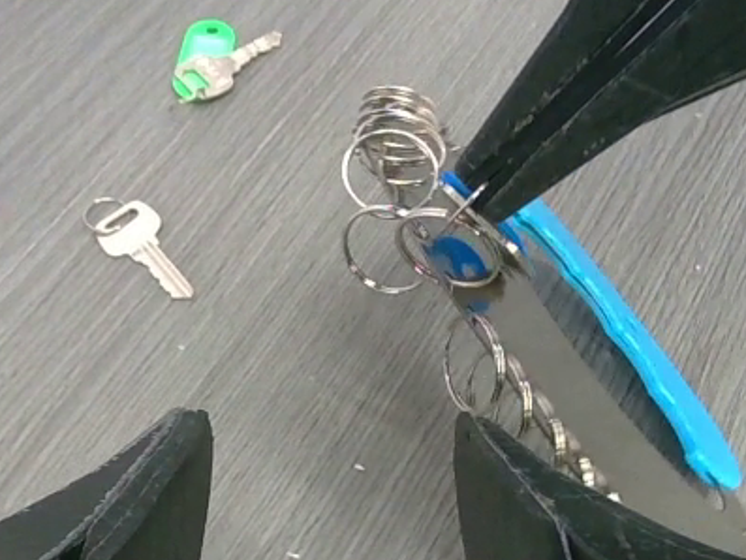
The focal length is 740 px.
If a horizontal line swept down the image from its top edge, which would it touch first, the plain silver key at (141, 243) or the light-blue plastic strip at (626, 342)?
Answer:
the plain silver key
Looking from the bottom of the picture upward, is the light-blue plastic strip at (626, 342) seen earlier than the plain silver key at (141, 243)?
Answer:
yes
If a wiper moved leftward across the whole photo, which would it pass later, the green-headed key at (205, 61) or the light-blue plastic strip at (626, 342)?
Answer:
the green-headed key
In an image editor, if I drag the light-blue plastic strip at (626, 342) horizontally until it overlaps the gripper, which direction, left or right, do I drag?
Answer:
left
If you faced the camera, which of your ears, left or right, would be nearer to the plain silver key at (141, 243)?
Answer:
right
